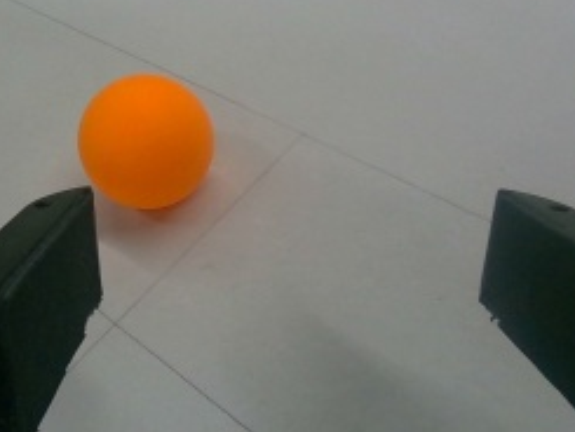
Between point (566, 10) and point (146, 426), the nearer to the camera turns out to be point (146, 426).
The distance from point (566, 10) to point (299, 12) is 0.123 m.
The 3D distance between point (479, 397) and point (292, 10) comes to 0.183 m.
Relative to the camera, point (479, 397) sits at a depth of 0.130 m.
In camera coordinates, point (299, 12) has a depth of 0.237 m.
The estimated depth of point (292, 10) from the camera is 0.238 m.
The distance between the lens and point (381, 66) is 0.212 m.
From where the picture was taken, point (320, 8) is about 0.239 m away.
